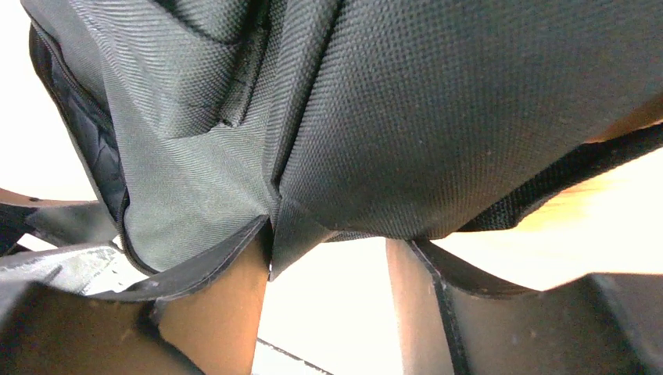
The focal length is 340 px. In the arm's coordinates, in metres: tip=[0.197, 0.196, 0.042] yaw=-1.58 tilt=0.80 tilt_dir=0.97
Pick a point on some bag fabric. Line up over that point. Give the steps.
Bag fabric: pixel (438, 117)
Where the gripper would land: (314, 226)
Error right in the image ≈ 0.056 m
Error up in the image ≈ 0.062 m
Image right, in the arm's axes = (cos(yaw), sin(yaw)) = (cos(-1.58), sin(-1.58)) = (-0.009, -1.000)
Image up, in the arm's axes = (-sin(yaw), cos(yaw)) = (1.000, -0.009)
Move = error right × image right + error up × image up = 0.056 × (-0.009, -1.000) + 0.062 × (1.000, -0.009) = (0.061, -0.057) m
Target = tip + move = (0.197, 0.196) + (0.061, -0.057) = (0.258, 0.139) m
Length of the move = √(0.061² + (-0.057)²) = 0.083 m
Lined up already (within 0.02 m)? 0.083 ≥ 0.02, so no
